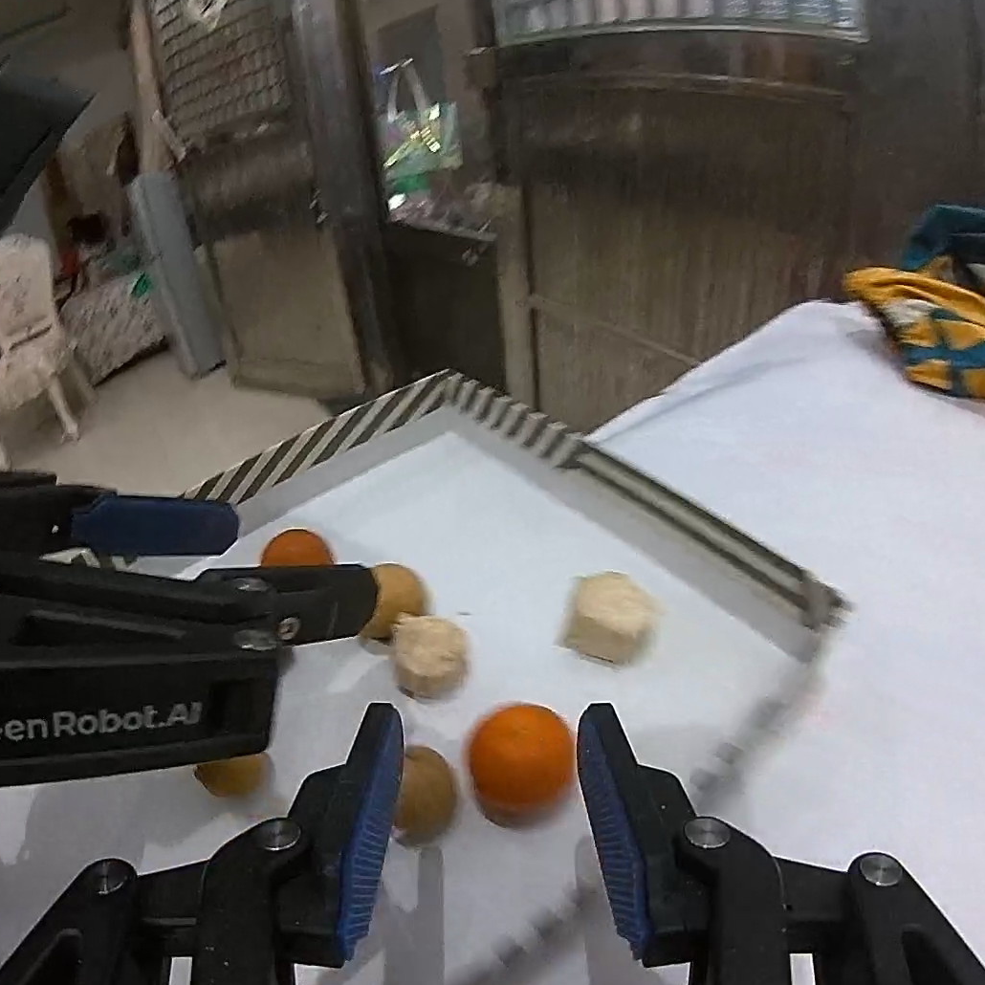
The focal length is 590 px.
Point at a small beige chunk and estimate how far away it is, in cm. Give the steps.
Pixel: (610, 622)
Opposite edges: (570, 604), (653, 629)
Size in the image = √((653 − 570)² + (629 − 604)²) = 87 px
Actual size ≈ 2.9 cm
Distance = focal length × actual size / size in the image = 590 × 2.9 / 87 = 19.7 cm
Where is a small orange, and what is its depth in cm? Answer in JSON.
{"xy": [520, 755], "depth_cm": 15.2}
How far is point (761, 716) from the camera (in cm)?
17.7
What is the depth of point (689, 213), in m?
0.662
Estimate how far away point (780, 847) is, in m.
0.146
